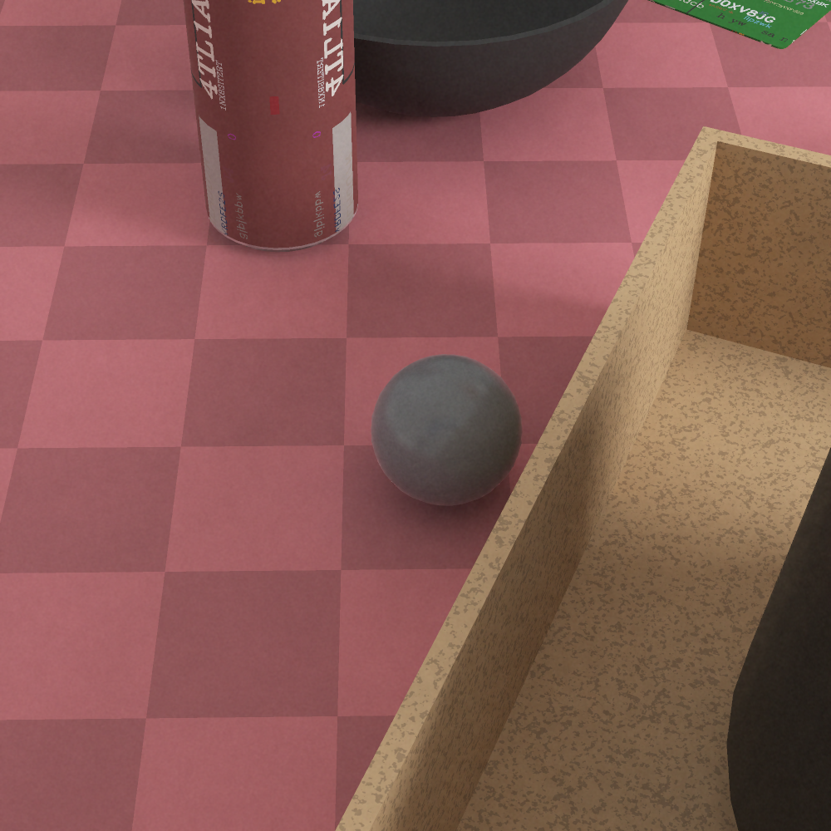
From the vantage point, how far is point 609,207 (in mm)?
559

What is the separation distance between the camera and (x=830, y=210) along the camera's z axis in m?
0.457

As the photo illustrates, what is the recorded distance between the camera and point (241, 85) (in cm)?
49.0

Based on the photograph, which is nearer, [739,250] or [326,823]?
[326,823]

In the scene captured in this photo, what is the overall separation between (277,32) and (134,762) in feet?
0.722

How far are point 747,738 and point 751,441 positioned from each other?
142 millimetres

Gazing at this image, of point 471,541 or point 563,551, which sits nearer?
point 563,551

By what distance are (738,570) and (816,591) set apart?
134 mm

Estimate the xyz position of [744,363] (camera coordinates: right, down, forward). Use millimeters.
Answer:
(103, -16, 495)

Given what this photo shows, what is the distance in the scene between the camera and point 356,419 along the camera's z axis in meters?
0.481

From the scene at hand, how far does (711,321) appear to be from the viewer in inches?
19.71

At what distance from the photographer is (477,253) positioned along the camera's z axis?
0.540 metres

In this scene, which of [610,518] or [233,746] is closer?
[233,746]

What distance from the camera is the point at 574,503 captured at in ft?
1.321

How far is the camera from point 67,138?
58.8 centimetres

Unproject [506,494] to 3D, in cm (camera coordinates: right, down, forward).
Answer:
(2.6, 2.3, 45.9)
